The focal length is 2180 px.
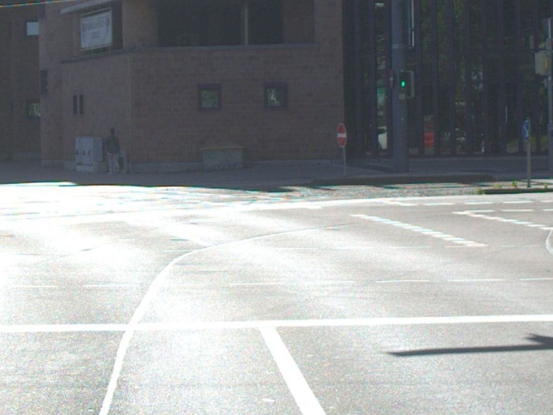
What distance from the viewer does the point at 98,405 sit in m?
11.8

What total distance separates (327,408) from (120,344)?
356 cm

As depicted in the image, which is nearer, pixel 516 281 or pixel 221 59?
pixel 516 281

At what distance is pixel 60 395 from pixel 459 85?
66.4m

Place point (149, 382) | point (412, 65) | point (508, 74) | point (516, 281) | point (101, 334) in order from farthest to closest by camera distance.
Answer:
point (508, 74)
point (412, 65)
point (516, 281)
point (101, 334)
point (149, 382)

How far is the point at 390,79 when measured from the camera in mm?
78929

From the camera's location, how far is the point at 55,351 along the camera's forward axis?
14.5 meters

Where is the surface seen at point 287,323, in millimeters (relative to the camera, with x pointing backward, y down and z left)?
(-16354, 862, -82)

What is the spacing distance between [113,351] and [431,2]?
56956 mm

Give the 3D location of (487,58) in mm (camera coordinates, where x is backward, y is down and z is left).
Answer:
(-77149, -5231, -7472)

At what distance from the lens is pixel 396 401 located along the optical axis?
1192 cm

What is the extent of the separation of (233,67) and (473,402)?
220ft

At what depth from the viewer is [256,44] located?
7865 cm

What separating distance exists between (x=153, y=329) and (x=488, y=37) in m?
62.1

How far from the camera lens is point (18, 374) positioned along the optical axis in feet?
43.0

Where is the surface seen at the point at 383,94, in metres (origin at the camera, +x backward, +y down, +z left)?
(-79.12, -4.08, -3.89)

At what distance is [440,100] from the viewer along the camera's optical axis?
77.8m

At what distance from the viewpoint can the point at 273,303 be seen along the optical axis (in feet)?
59.2

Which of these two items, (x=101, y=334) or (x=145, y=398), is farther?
(x=101, y=334)

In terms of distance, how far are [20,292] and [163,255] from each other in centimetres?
562

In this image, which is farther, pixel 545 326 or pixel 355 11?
pixel 355 11

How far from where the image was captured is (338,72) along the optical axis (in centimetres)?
7870

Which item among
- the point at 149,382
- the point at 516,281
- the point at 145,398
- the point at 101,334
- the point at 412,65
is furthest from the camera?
the point at 412,65
